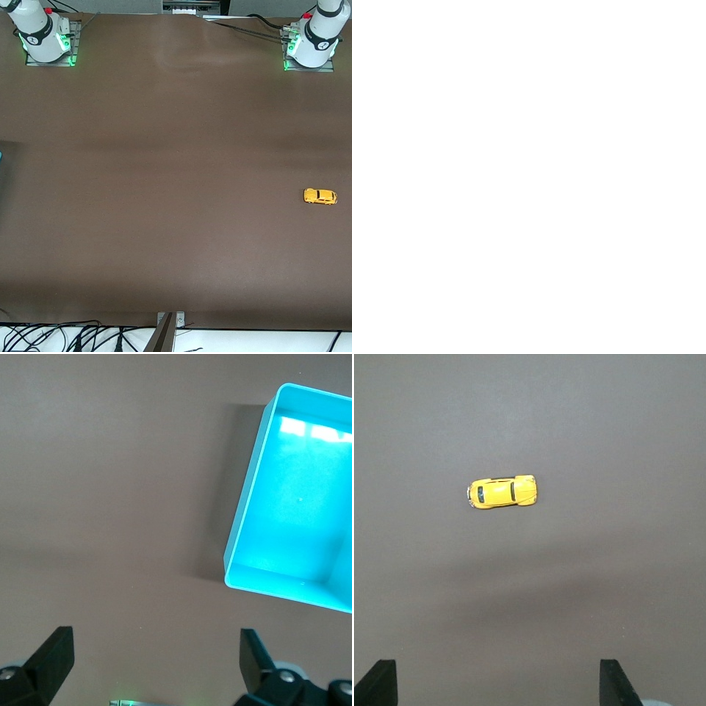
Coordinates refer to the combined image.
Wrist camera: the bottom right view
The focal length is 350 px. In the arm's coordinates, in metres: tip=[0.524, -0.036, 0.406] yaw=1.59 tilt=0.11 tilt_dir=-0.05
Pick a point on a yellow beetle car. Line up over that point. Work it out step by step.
Yellow beetle car: pixel (501, 491)
Where the gripper would land: (516, 521)
Error right in the image ≈ -0.021 m
Error up in the image ≈ 0.052 m
Image right, in the arm's axes = (cos(yaw), sin(yaw)) = (cos(1.59), sin(1.59)) = (-0.019, 1.000)
Image up, in the arm's axes = (-sin(yaw), cos(yaw)) = (-1.000, -0.019)
Move = error right × image right + error up × image up = -0.021 × (-0.019, 1.000) + 0.052 × (-1.000, -0.019) = (-0.052, -0.022) m
Goal = tip + move = (0.524, -0.036) + (-0.052, -0.022) = (0.472, -0.058) m
Distance to move = √((-0.052)² + (-0.022)²) = 0.056 m
Lined up to begin with (within 0.02 m)? 0.056 ≥ 0.02, so no
